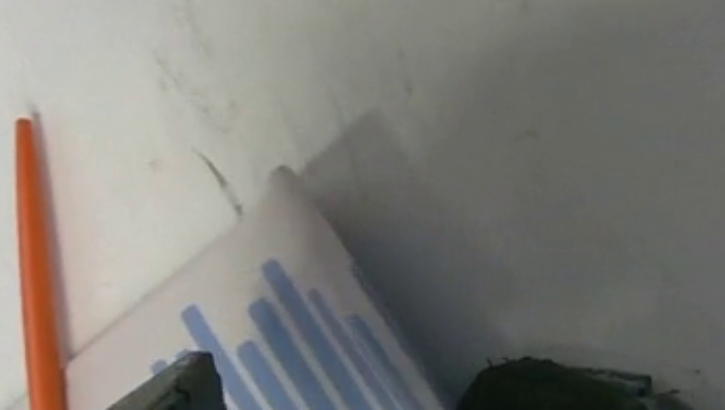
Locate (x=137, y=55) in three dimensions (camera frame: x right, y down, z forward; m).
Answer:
(-0.040, -0.027, 0.166)

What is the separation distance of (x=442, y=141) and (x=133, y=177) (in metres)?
0.069

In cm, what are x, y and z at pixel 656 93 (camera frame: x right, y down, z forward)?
(3.7, -1.4, 11.4)

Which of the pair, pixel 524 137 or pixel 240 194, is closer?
pixel 524 137

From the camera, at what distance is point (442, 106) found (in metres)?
0.132

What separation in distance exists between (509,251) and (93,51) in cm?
8.9

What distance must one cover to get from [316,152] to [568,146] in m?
0.044

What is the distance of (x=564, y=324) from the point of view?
0.428 ft

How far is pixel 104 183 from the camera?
18.1 cm

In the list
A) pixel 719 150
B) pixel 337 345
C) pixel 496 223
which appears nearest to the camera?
pixel 719 150

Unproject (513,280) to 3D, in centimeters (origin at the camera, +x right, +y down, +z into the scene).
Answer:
(2.2, 1.1, 13.3)

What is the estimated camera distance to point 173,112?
0.540 feet

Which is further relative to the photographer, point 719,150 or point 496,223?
point 496,223

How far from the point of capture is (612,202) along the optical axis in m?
0.121

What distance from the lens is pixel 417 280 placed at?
0.472 ft

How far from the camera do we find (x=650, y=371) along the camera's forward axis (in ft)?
0.408

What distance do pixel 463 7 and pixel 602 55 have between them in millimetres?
21

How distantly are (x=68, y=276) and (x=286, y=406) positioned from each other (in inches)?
2.39

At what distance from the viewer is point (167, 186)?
0.171 m

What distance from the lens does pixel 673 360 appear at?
122 mm

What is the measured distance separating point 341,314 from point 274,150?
3.0cm

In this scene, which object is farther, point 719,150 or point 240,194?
point 240,194

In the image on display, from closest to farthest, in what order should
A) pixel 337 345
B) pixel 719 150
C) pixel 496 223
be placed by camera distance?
pixel 719 150 < pixel 496 223 < pixel 337 345
